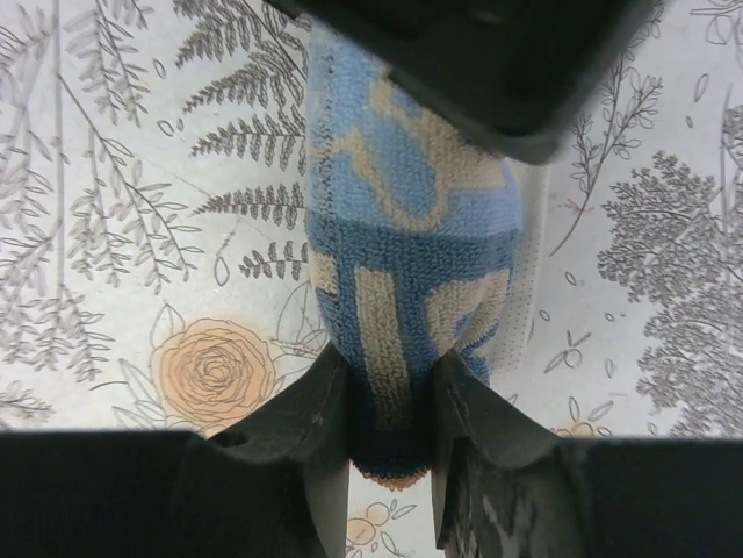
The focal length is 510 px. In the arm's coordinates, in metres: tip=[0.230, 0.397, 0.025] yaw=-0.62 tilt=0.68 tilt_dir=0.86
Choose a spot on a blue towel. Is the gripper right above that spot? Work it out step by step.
Blue towel: pixel (416, 221)
Spot straight below the gripper: (391, 343)
Error right in the image ≈ 0.003 m
Error up in the image ≈ 0.038 m
Image right, in the arm's axes = (cos(yaw), sin(yaw)) = (cos(-0.62), sin(-0.62)) = (0.814, -0.581)
Image up, in the arm's axes = (-sin(yaw), cos(yaw)) = (0.581, 0.814)
Move = error right · image right + error up · image up = 0.003 · (0.814, -0.581) + 0.038 · (0.581, 0.814) = (0.025, 0.029) m
New position = tip + move = (0.230, 0.397) + (0.025, 0.029) = (0.255, 0.426) m
Length of the move = √(0.025² + 0.029²) = 0.038 m
Lined up (within 0.02 m)? 0.038 ≥ 0.02, so no
